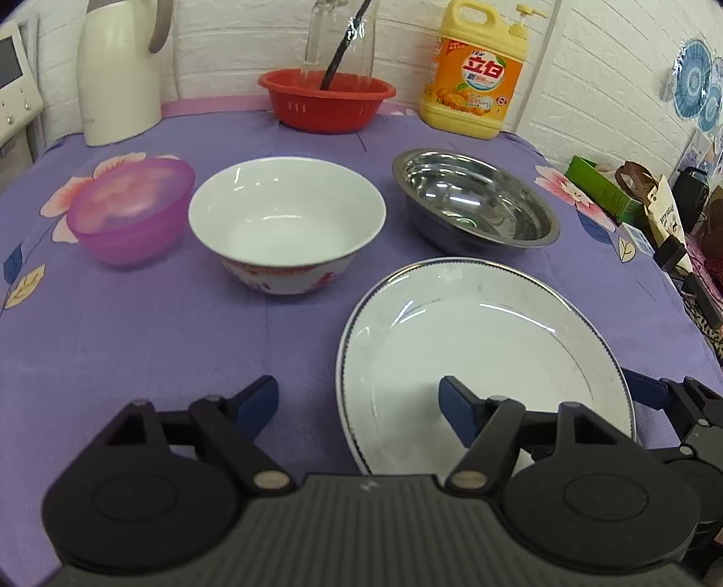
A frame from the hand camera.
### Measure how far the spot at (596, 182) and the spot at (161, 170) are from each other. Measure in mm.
Approx. 859 mm.

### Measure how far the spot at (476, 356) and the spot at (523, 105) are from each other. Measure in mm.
Approx. 646 mm.

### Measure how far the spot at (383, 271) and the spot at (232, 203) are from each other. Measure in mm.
Approx. 112 mm.

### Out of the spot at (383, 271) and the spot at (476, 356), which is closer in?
The spot at (476, 356).

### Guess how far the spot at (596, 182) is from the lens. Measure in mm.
Approx. 657 mm.

